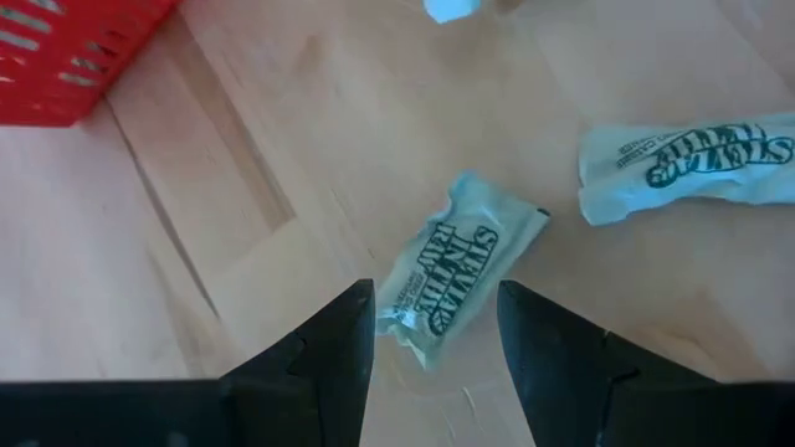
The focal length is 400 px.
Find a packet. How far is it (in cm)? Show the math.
Pixel: (454, 262)
Edge pixels: (397, 339), (506, 194)
Apparent size = √((506 - 397)² + (339 - 194)²) = 181 px
Real size ≈ 5.2 cm
Depth = focal length · real size / apparent size = 400 · 5.2 / 181 = 11.5 cm
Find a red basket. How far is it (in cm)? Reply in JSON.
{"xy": [72, 41], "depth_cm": 12.7}
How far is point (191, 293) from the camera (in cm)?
14.1
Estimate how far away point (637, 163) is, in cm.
10.0
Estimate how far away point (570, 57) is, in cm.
11.3
